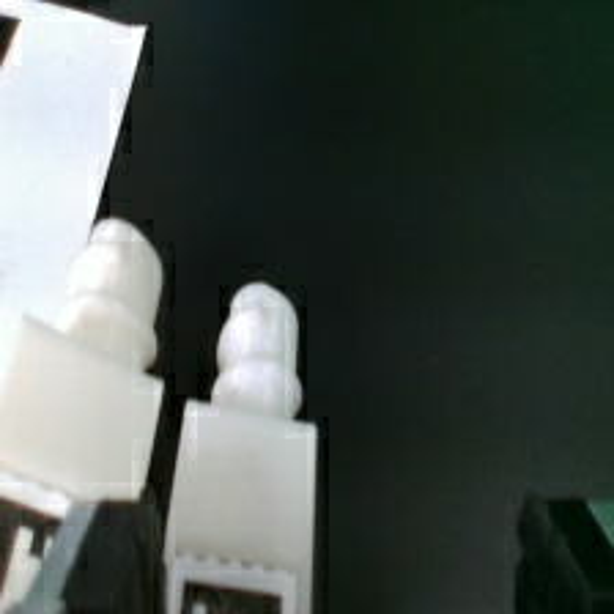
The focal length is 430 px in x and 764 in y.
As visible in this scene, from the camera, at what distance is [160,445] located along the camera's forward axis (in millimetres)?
126

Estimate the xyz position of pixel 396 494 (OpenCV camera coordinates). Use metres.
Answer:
(0.026, 0.033, 0.131)

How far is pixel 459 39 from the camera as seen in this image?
0.698 feet

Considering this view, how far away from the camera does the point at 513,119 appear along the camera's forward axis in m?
0.20

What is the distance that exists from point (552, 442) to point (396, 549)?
6.0cm

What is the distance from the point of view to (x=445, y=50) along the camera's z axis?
0.683 feet

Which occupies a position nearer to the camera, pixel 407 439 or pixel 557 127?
pixel 407 439

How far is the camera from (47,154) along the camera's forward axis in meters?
0.15

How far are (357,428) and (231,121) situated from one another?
0.284 feet

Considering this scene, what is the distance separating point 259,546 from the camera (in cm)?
9.5

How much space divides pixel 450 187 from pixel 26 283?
154 millimetres

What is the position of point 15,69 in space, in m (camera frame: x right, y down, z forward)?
(-0.113, -0.050, 0.165)

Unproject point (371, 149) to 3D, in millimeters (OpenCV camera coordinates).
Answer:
(25, -36, 179)

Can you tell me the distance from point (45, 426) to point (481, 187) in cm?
16.0

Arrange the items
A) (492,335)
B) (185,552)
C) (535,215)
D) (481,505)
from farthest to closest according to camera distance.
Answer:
1. (535,215)
2. (492,335)
3. (481,505)
4. (185,552)

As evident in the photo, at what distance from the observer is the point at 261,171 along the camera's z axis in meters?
0.17

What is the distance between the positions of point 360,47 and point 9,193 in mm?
143

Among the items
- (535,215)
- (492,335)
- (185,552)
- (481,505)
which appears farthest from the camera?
(535,215)

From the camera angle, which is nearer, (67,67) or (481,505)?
(481,505)

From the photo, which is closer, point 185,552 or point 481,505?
point 185,552

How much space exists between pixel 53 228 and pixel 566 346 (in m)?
0.18

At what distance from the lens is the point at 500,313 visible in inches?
6.26

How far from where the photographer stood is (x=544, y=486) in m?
0.14
